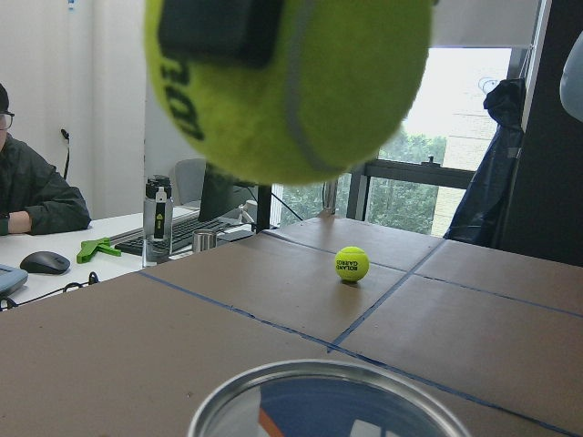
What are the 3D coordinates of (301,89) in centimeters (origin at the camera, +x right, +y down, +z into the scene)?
(0.2, -2.6, 8.5)

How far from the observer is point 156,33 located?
8.3 centimetres

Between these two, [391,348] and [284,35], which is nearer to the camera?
[284,35]

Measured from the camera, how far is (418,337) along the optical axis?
2.057 feet

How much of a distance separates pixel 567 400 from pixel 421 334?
0.195m

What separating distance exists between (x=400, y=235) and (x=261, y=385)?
2.812 feet

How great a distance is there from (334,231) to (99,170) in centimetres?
177.6

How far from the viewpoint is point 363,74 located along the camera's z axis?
0.091 metres

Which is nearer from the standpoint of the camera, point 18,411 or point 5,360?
point 18,411

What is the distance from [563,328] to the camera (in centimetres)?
70.7

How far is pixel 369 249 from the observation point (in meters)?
1.063

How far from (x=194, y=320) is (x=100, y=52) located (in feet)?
7.162

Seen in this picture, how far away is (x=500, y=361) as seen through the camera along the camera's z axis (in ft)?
1.896

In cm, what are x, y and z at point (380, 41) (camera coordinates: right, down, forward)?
(1.9, -3.8, 8.9)

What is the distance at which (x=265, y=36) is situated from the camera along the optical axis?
0.077m

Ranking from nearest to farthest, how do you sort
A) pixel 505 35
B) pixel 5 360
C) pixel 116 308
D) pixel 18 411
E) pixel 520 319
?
pixel 18 411, pixel 5 360, pixel 116 308, pixel 520 319, pixel 505 35

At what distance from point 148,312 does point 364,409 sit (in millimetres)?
340

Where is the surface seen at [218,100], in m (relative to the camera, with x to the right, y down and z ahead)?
(-0.015, -0.024, 0.085)

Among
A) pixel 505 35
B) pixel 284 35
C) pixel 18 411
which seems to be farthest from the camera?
pixel 505 35

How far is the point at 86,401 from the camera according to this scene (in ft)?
1.385

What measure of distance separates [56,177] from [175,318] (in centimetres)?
97.1

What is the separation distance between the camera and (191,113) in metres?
0.090

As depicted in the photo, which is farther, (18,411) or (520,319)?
(520,319)
